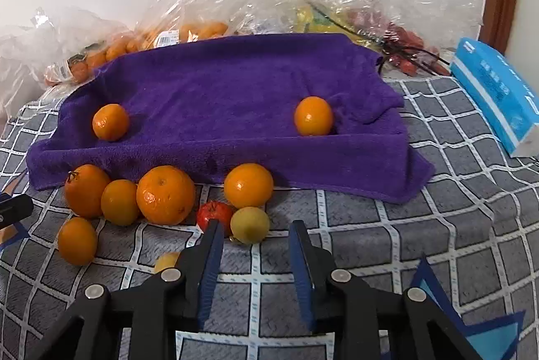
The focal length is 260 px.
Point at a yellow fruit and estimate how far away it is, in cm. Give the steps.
Position in the image: (249, 225)
Edges: (230, 229), (269, 221)
Span in the image = √((269 − 230)² + (229 − 221)²) = 40 px
Real span ≈ 2.4 cm
Distance = focal length × real span ÷ span in the image = 260 × 2.4 ÷ 40 = 15.6 cm
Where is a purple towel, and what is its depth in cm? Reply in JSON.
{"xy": [234, 96], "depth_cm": 26.9}
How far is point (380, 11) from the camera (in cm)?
27.5
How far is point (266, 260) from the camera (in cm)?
14.5
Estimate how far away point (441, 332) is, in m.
0.045
